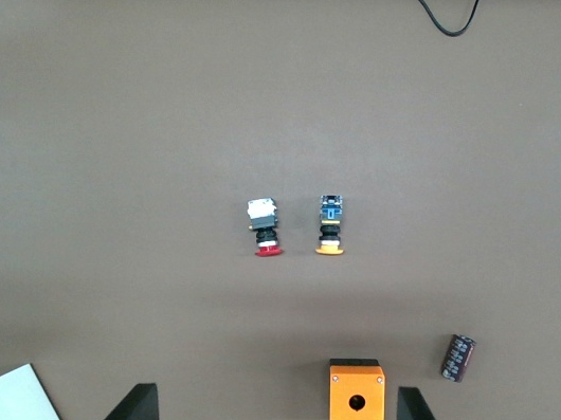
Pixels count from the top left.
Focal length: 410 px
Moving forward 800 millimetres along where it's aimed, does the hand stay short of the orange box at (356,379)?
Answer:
no
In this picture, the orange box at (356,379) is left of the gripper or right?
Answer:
right
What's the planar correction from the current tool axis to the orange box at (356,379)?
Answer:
77 millimetres right, 158 millimetres down
